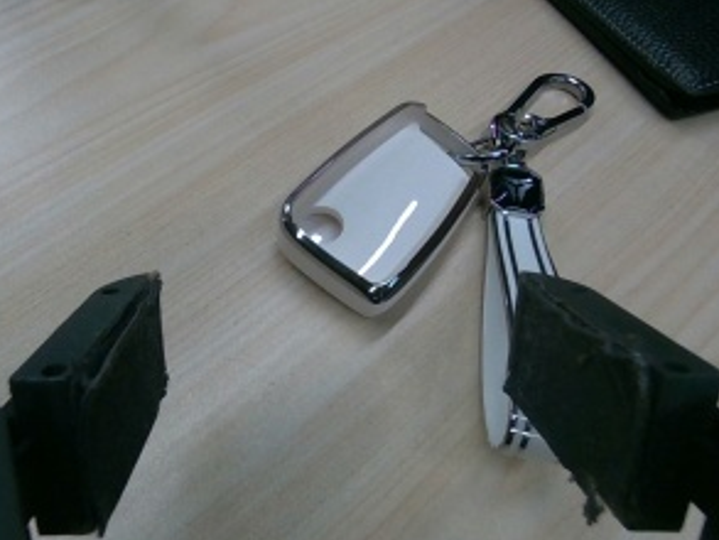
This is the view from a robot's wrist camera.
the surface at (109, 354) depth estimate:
70 millimeters
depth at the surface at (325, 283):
143 millimeters
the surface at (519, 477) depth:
129 millimeters
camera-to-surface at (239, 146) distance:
171 millimeters
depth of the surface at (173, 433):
123 millimeters
